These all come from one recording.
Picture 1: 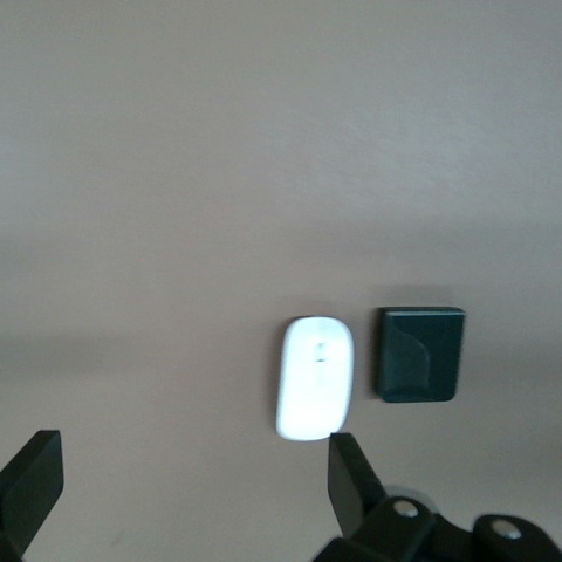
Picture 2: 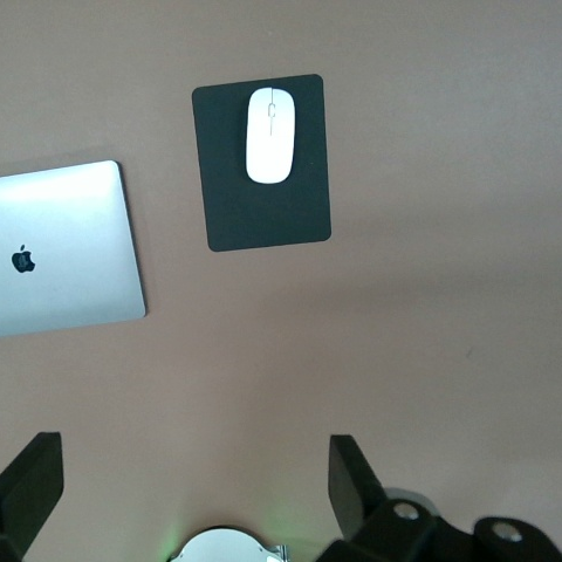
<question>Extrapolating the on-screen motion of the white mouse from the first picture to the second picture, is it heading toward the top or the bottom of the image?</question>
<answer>the top</answer>
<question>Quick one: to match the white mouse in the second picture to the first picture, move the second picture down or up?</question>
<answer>down</answer>
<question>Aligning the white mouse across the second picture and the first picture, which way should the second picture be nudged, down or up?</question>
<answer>down</answer>
